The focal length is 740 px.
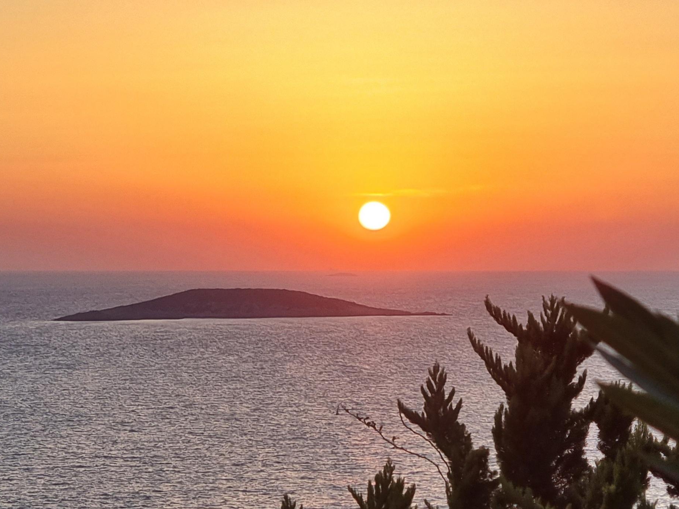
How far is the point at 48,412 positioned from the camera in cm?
7897

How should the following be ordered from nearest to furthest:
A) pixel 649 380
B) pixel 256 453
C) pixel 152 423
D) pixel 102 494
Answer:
pixel 649 380
pixel 102 494
pixel 256 453
pixel 152 423

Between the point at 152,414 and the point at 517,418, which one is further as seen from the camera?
the point at 152,414

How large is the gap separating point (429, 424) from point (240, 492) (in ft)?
114

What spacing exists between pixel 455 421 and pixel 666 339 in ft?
50.5

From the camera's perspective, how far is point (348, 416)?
72059mm

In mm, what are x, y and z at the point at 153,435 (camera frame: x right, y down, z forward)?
(-16489, 16022, 65848)

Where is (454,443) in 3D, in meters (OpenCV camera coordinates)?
(2.40, 3.94, 15.35)

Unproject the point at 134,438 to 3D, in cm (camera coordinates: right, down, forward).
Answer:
(-1778, 1601, 6462)

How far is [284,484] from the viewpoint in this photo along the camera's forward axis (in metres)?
48.7

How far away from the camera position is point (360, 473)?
50.8 m

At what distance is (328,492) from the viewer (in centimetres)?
4664

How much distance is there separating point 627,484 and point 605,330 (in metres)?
13.3

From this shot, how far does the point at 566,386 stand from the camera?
15749 mm

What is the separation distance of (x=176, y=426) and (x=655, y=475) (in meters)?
57.5

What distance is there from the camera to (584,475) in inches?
638

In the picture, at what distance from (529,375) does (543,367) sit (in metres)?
0.54

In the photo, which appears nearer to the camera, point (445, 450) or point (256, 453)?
point (445, 450)

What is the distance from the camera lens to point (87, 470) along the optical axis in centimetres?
5413

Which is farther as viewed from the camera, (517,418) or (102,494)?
(102,494)

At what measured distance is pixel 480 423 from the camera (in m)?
61.8

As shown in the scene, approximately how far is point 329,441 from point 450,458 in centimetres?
4765

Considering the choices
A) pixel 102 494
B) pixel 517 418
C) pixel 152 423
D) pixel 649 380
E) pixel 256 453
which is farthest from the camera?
pixel 152 423
